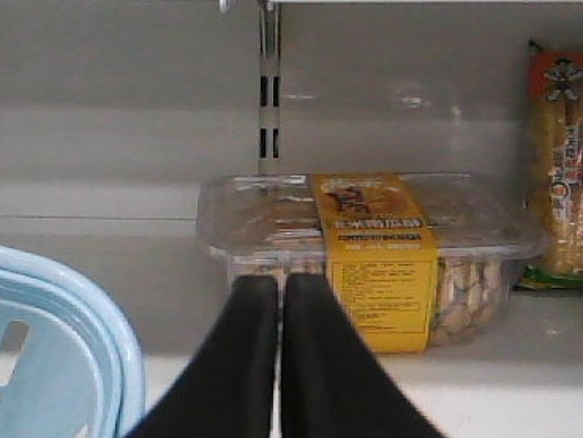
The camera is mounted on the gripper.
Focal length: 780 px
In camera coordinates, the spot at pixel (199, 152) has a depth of 70.8 centimeters.
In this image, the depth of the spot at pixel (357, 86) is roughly 67.9 centimeters.
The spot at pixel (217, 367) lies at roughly 9.0 centimeters from the camera.
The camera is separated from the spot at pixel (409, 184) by 61.8 centimeters.
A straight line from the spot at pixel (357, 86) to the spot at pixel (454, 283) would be 22.6 centimeters long.
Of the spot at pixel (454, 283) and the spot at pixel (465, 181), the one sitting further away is the spot at pixel (465, 181).
